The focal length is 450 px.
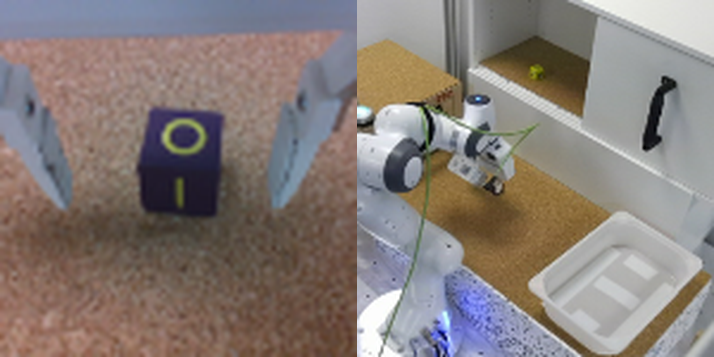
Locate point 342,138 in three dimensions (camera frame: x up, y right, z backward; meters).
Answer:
(0.022, 0.086, -0.244)

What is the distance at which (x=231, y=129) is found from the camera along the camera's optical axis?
0.815 feet

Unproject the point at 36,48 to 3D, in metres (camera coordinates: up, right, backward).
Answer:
(0.086, -0.097, -0.297)

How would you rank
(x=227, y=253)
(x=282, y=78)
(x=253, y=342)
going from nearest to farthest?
(x=253, y=342) < (x=227, y=253) < (x=282, y=78)

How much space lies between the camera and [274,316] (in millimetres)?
180

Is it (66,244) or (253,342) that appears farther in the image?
(66,244)

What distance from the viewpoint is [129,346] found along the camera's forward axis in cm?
17.2

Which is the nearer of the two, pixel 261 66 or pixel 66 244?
pixel 66 244

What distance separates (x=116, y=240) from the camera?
202 mm

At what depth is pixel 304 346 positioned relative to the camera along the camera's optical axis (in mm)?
173

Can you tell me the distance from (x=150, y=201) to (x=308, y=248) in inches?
2.90

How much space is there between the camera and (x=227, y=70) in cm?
28.3

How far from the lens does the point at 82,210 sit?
0.699 ft

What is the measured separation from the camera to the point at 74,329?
17.6cm

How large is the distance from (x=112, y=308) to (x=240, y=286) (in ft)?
0.175

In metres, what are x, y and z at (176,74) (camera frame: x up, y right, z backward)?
(0.066, -0.004, -0.280)

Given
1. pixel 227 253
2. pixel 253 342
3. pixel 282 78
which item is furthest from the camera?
pixel 282 78

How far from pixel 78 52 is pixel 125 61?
0.107ft

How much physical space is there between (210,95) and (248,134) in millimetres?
38

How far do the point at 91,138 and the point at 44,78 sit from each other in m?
0.062

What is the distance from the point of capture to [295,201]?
217 mm

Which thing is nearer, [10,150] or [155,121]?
[155,121]

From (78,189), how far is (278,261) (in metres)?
0.101
